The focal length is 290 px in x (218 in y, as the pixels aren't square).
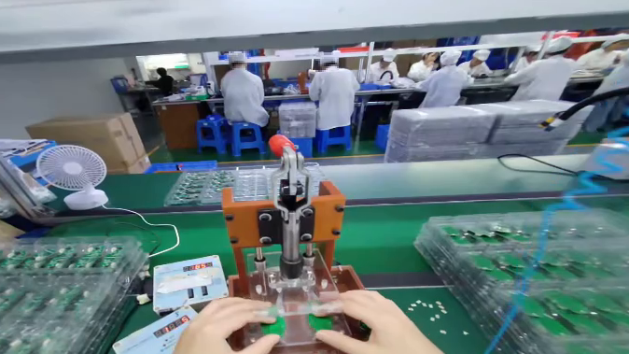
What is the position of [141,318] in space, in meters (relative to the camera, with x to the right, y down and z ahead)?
(-0.273, 0.296, 0.378)

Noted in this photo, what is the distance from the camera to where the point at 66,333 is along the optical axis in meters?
0.286

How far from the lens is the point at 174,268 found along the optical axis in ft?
1.481

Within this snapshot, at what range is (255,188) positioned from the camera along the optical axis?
932 millimetres

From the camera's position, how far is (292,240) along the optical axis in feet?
0.864

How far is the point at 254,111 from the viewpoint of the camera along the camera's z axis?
11.178 feet

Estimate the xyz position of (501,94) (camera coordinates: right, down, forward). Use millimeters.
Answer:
(1839, -1043, 3666)

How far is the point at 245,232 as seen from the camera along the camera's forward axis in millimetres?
289

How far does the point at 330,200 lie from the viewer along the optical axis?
0.304 metres

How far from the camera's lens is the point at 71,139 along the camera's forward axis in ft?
5.468

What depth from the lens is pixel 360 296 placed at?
0.325 m

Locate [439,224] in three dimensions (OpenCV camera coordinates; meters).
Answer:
(0.228, 0.123, 0.581)
